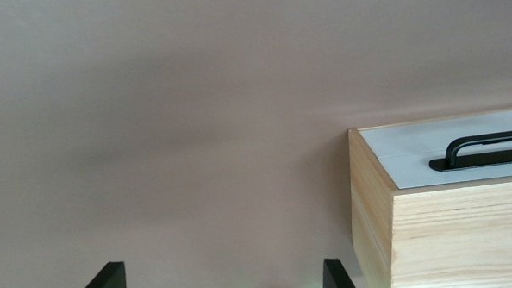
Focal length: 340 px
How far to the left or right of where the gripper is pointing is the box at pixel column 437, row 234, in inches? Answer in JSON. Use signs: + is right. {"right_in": 9.2}
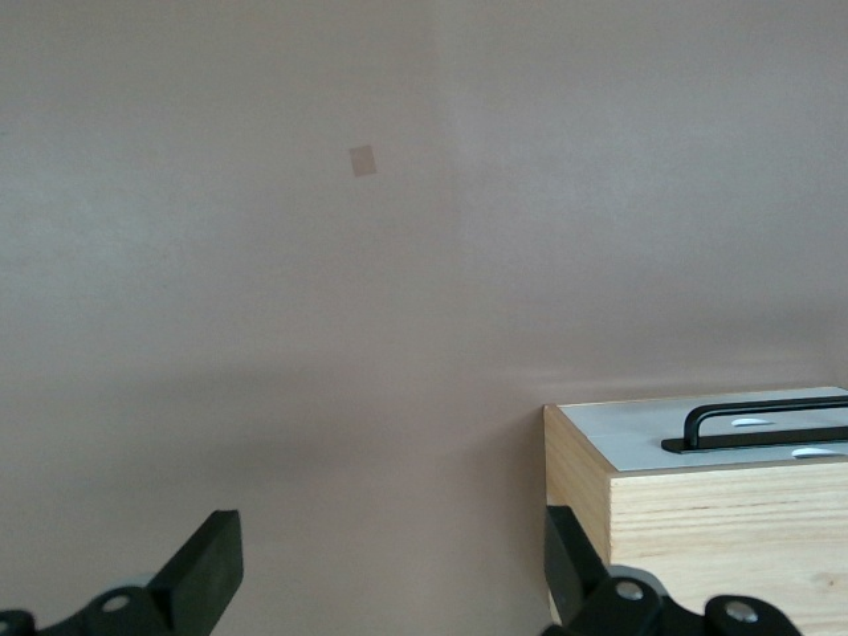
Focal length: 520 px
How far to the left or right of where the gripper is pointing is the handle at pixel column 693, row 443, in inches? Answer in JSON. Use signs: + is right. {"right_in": 9.0}
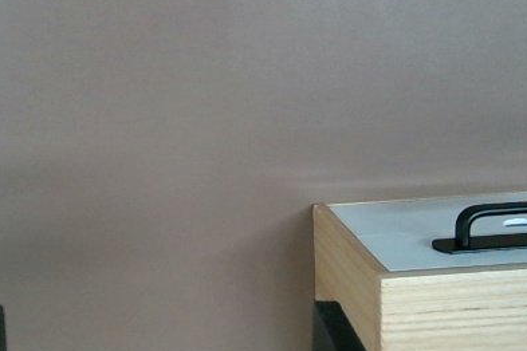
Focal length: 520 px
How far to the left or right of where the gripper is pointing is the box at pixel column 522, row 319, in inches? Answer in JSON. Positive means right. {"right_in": 9.9}
